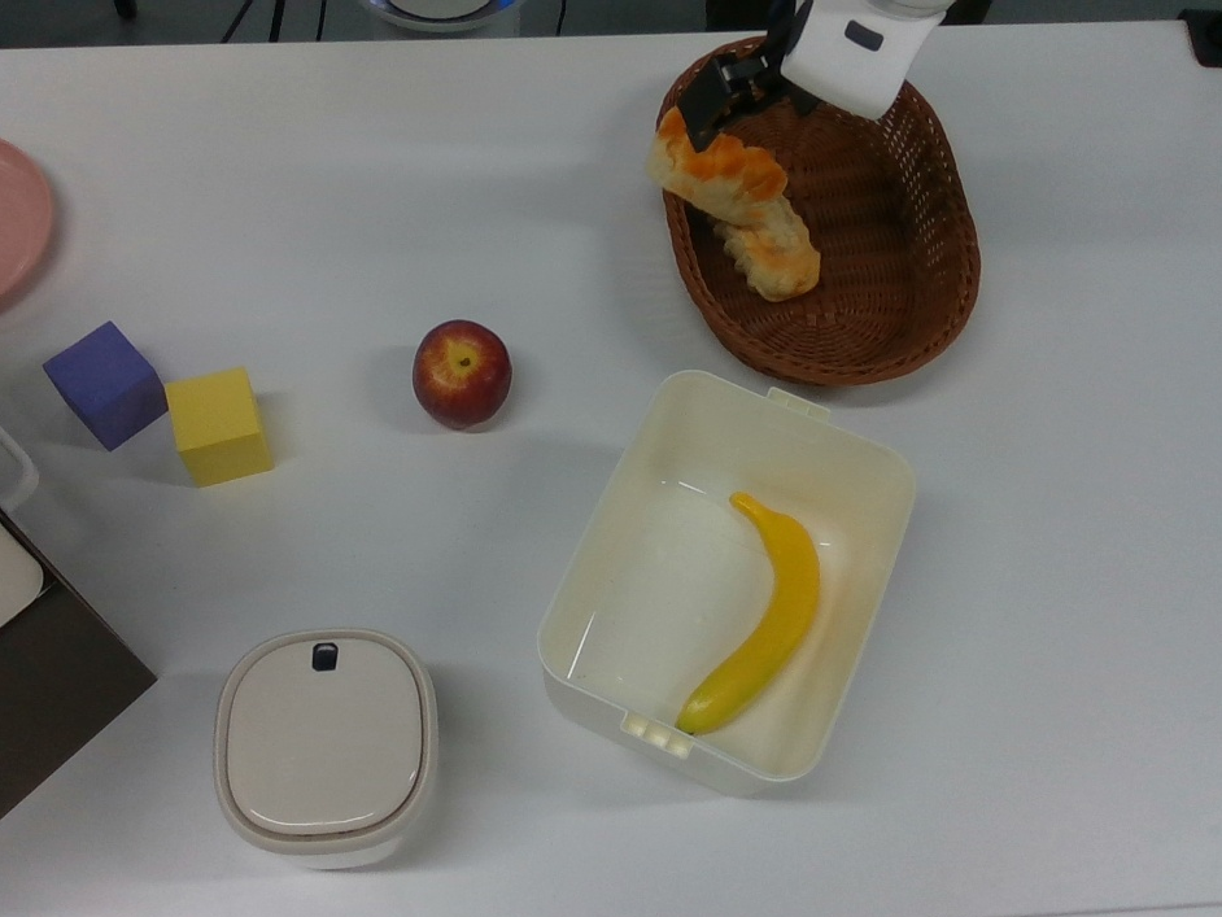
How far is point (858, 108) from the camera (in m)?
0.64
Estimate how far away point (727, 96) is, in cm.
72.7
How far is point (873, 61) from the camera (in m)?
0.63
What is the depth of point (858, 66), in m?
0.63
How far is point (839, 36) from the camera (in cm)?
62.5
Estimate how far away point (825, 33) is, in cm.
62.4
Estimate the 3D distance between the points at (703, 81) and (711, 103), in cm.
1.5
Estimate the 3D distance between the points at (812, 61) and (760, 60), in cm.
11.2
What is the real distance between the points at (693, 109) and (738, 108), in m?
0.03
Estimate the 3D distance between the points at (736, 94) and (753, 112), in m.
0.04
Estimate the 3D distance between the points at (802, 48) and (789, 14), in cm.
7.7
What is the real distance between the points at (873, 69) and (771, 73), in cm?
10.8
